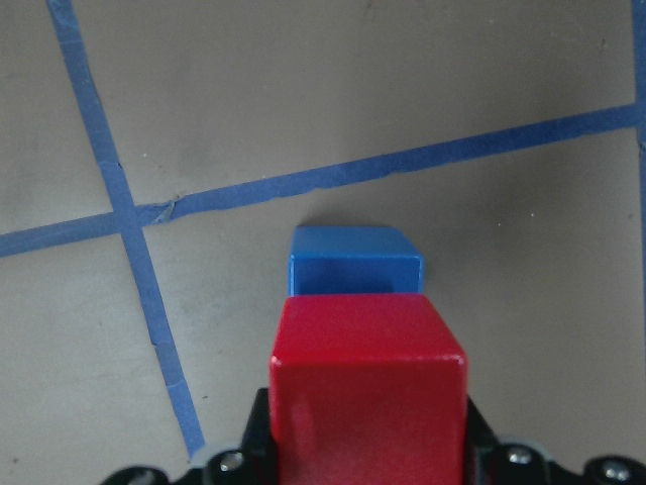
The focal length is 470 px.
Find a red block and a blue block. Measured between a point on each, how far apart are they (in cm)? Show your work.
Red block: at (368, 373), depth ~ 12.5 cm
Blue block: at (354, 265), depth ~ 16.9 cm
Difference across the image ~ 2.7 cm
Depth difference = 16.9 - 12.5 = 4.4 cm
Total distance = sqrt(difference across the image**2 + depth difference**2) = sqrt(2.7**2 + 4.4**2) = 5.2 cm
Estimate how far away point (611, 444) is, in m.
0.248
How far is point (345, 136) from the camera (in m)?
0.207
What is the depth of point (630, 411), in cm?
24.3
